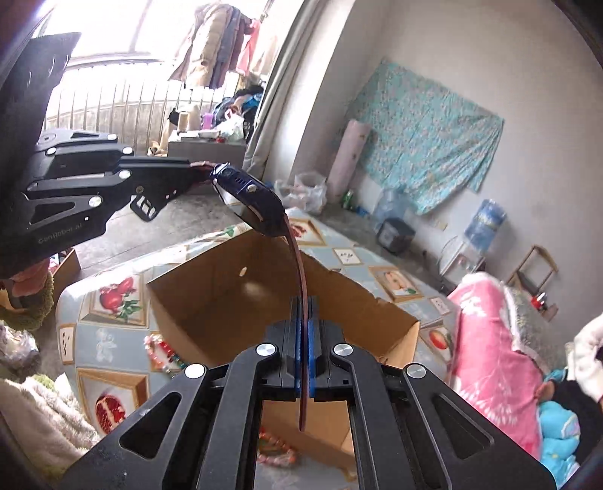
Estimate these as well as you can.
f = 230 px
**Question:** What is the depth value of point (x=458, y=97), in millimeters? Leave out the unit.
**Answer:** 1322

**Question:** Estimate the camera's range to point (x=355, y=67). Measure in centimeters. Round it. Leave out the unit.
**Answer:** 154

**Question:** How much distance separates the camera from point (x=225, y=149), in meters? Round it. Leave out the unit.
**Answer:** 1.37

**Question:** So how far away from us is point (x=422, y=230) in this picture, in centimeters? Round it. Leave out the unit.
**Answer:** 189

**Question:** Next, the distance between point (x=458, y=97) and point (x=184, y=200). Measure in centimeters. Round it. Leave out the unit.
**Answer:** 230

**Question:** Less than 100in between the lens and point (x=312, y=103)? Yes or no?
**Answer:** Yes.

